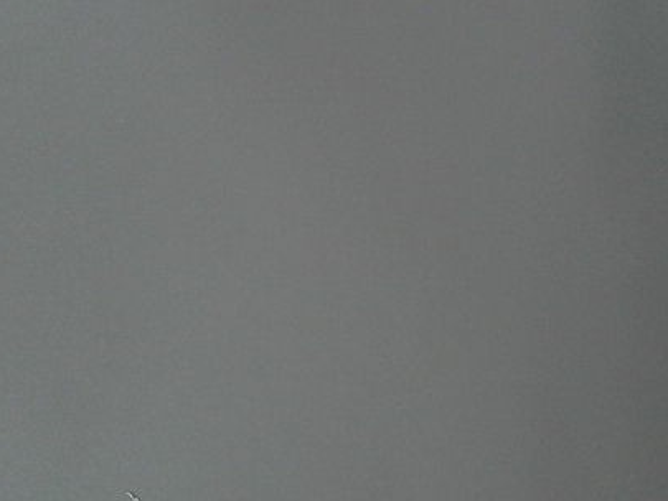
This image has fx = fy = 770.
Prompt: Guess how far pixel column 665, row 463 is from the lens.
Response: About 16.2 inches from the camera.

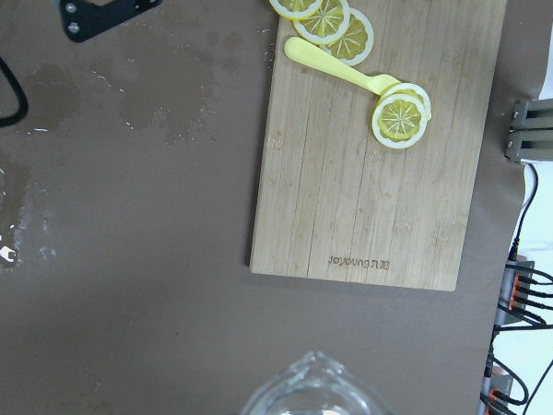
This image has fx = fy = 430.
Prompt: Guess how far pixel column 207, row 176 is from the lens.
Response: About 18.2 inches from the camera.

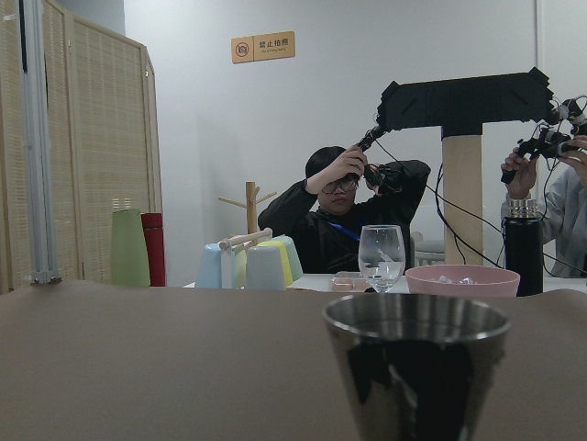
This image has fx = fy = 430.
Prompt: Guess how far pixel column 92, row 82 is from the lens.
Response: About 64.0 inches from the camera.

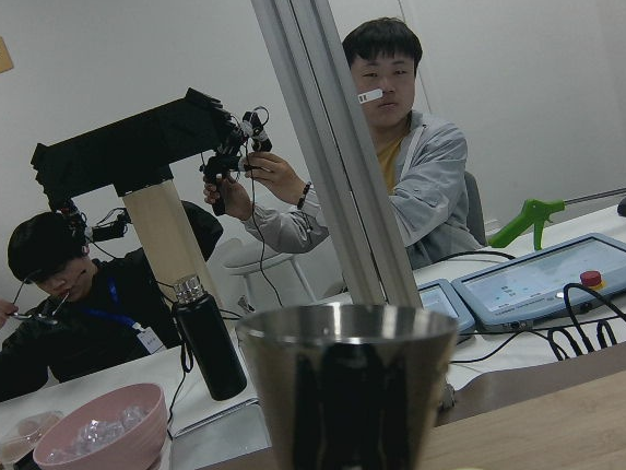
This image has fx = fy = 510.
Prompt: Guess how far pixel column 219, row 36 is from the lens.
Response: About 88.8 inches from the camera.

